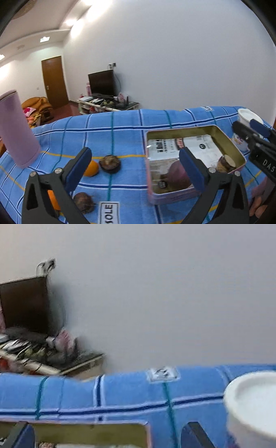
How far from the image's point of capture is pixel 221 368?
0.309 meters

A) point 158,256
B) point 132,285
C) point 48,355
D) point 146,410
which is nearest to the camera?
point 146,410

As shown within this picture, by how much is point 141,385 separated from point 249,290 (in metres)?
0.920

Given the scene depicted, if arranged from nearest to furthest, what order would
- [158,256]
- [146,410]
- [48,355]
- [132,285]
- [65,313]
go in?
[146,410] < [158,256] < [132,285] < [48,355] < [65,313]

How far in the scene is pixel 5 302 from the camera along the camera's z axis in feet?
6.510

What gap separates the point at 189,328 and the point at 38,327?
1.134m

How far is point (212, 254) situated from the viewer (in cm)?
107.4

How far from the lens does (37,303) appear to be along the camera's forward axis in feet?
5.578

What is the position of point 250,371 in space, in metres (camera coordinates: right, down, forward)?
(0.147, 0.043, 0.299)

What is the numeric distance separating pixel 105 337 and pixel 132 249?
23.16 inches

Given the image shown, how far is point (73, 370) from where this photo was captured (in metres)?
1.414

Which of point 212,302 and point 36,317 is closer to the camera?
point 212,302

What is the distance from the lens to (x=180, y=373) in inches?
11.84

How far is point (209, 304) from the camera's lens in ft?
3.752

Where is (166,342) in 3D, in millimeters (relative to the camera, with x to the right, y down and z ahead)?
(154, 36, 1331)

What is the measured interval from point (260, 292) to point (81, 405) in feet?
3.203

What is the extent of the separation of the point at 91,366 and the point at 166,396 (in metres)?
1.331

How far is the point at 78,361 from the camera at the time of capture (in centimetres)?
148.0

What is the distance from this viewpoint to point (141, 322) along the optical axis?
1.398 meters

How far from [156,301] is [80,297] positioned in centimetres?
58.0

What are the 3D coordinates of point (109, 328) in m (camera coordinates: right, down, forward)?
(-0.178, -0.051, 1.547)

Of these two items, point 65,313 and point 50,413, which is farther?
point 65,313
